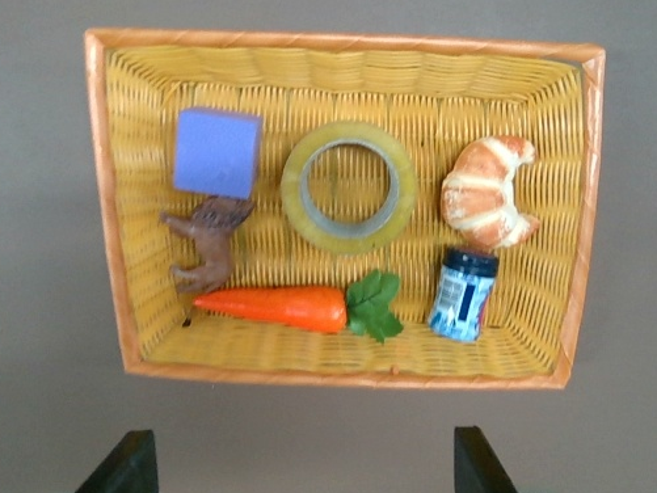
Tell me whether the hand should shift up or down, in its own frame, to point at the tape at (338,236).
In the gripper's frame, pointing straight at the tape at (338,236) requires the gripper to move up.
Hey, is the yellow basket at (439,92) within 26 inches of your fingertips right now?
Yes.
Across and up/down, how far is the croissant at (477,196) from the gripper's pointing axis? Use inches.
To line the gripper up with the croissant at (477,196) in its own frame, it should move 5.0 inches right and 3.0 inches up.
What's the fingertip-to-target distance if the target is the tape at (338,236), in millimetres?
The tape at (338,236) is 275 millimetres away.
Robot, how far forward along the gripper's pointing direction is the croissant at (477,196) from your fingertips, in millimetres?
Something like 264 millimetres.
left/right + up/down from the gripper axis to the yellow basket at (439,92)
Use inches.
Move the gripper 3.9 inches right and 6.4 inches up.
